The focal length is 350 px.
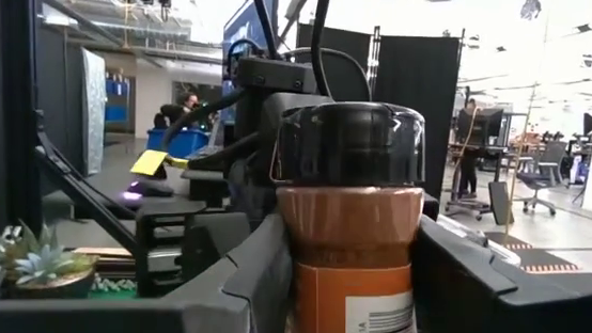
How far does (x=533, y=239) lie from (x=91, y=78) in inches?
201.22

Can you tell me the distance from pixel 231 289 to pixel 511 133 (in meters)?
5.38

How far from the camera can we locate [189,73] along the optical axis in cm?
516.7

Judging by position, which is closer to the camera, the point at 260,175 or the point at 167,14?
the point at 260,175

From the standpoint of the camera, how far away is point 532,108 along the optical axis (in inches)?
179.47

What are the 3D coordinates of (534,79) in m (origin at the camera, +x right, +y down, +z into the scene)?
(3.177, -1.159, 4.407)

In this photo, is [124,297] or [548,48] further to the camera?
[548,48]

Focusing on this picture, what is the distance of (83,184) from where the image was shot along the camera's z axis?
2.145ft

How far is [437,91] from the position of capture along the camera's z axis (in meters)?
2.06

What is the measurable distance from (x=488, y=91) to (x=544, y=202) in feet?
6.19

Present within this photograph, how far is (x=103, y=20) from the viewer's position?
4925 mm

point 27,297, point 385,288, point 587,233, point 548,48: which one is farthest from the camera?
point 548,48

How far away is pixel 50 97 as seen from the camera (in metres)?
3.20

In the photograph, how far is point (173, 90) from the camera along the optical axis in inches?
205.18

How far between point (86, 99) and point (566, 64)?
5897 mm

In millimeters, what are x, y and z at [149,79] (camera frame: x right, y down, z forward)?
(-2133, -1271, 5196)

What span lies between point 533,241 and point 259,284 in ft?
14.72

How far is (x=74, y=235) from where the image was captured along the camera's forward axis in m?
0.88

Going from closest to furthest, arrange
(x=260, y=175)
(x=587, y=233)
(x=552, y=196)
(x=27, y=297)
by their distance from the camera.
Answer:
(x=260, y=175) → (x=27, y=297) → (x=587, y=233) → (x=552, y=196)

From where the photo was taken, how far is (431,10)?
4.10m

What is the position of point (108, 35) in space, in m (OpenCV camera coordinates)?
(-2.599, -1.821, 4.973)

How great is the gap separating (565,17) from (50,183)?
17.508 feet
